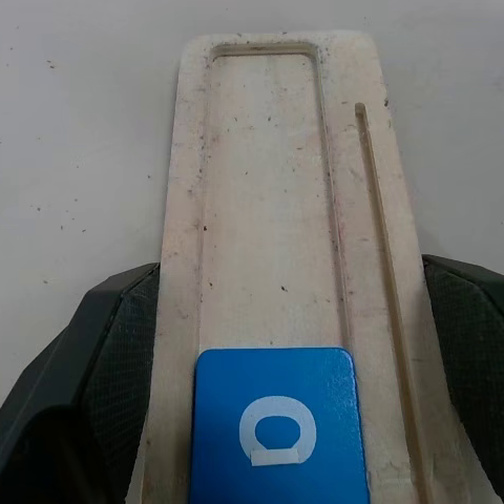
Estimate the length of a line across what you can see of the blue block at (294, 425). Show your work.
Physical span ≈ 3.3 cm
Endpoints: (192, 425), (360, 425)
Apparent span = 360 - 192 = 168 px
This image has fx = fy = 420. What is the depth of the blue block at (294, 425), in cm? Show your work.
Depth = focal length × physical span / apparent span = 420 × 3.3 / 168 = 8.2 cm
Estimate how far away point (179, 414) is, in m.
0.085
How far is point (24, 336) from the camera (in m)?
0.094
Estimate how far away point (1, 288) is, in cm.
9.9
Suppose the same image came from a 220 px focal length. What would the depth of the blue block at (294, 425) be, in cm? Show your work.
Depth = focal length × physical span / apparent span = 220 × 3.3 / 168 = 4.3 cm
